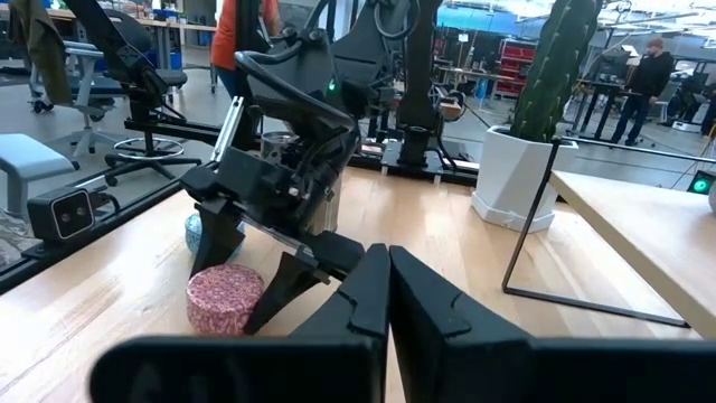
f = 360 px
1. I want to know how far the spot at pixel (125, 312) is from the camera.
12.2 inches
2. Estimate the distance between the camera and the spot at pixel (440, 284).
3.1 inches
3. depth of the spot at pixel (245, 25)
27.5 inches
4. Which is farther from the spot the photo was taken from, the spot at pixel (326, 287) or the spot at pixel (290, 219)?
the spot at pixel (326, 287)
